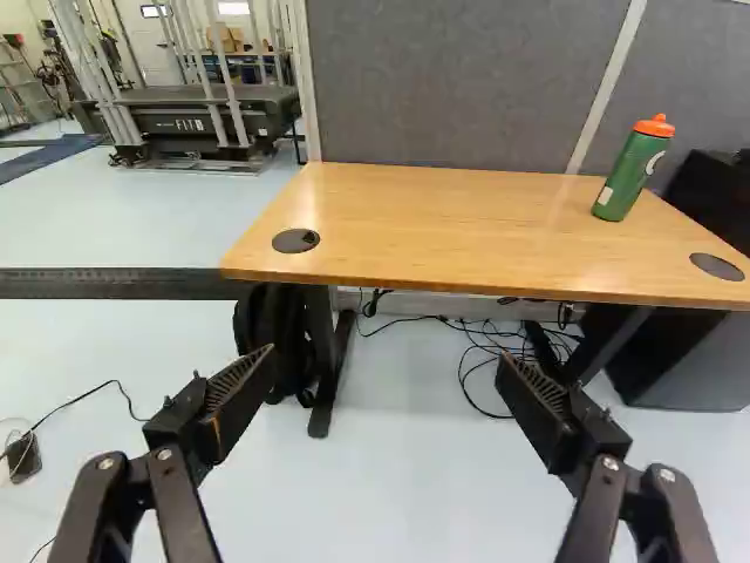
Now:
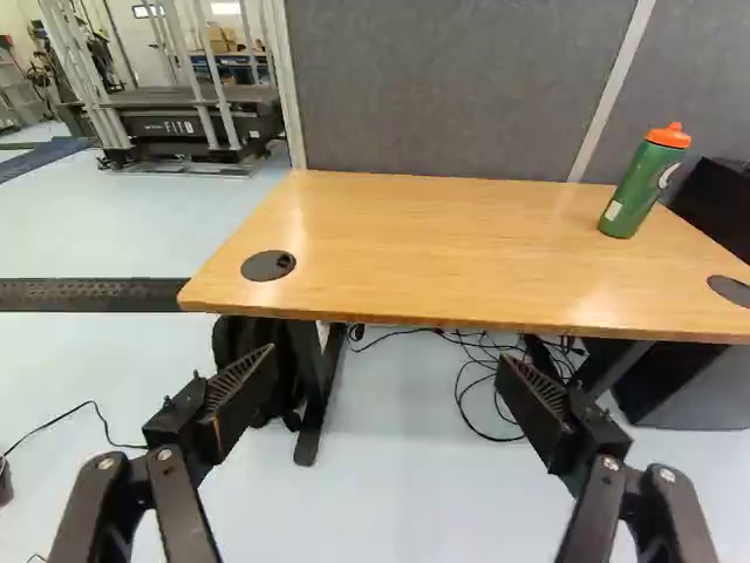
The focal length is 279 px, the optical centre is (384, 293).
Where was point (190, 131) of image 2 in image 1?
[200, 129]
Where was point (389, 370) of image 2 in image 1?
[396, 354]
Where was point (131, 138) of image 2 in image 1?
[143, 135]
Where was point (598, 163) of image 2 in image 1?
[593, 156]
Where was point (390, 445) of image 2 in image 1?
[398, 421]
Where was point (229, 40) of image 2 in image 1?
[236, 40]
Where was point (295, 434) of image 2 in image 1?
[309, 410]
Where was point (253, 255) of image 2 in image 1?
[281, 232]
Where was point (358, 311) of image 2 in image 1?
[377, 277]
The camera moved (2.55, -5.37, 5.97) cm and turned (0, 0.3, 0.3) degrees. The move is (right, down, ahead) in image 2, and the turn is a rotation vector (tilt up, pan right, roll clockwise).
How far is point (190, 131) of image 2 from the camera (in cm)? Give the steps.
Same point in image 1: (200, 129)
Lens distortion: small
With the camera's turn undone = (200, 129) rotated by (0, -0.3, -0.3) degrees = (197, 129)
Disparity in x = 197 - 190 = 7 px, too small to triangulate
Estimated depth ≈ 243.6 cm
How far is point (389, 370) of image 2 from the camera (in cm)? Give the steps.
Same point in image 1: (396, 354)
Lens distortion: small
With the camera's turn undone = (396, 354) rotated by (0, -0.3, -0.3) degrees = (395, 354)
Disparity in y = 354 - 370 = -16 px
Pixels from centre = 354 - 293 = 61 px
Depth = (focal length × move down - pixels from centre × move ahead) / disparity = (279 × (-5.37) - 61 × 5.97) / (-16) = (-1498.23 - 364.17) / (-16) = -1862.4 / (-16) = 116.4 cm
